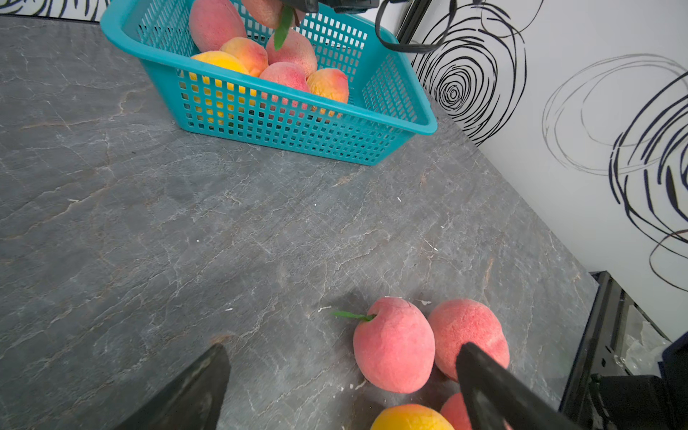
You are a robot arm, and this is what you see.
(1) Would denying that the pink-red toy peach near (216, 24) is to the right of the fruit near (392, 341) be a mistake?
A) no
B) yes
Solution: A
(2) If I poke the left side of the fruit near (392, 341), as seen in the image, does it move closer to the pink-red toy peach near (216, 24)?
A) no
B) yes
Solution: A
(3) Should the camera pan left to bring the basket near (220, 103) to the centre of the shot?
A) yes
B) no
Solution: A
